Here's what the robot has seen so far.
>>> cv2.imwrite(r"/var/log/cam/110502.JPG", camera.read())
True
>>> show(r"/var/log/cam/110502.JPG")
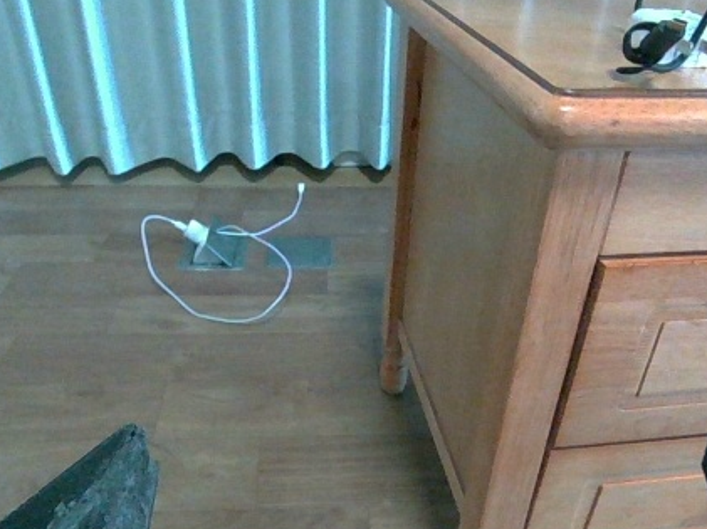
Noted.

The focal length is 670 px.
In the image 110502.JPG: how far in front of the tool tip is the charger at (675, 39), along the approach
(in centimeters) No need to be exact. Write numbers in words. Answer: Twenty-nine centimetres
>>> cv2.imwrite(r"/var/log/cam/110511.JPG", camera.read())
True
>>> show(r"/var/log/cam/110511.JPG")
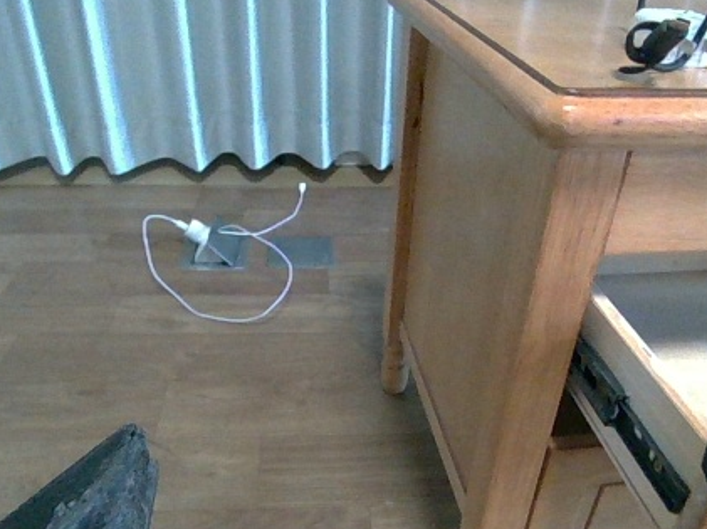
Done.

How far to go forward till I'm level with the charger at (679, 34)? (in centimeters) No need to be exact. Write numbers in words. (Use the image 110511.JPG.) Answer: Twenty-nine centimetres
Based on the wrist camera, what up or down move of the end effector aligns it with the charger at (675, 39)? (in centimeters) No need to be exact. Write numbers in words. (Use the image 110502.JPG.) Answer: Up two centimetres
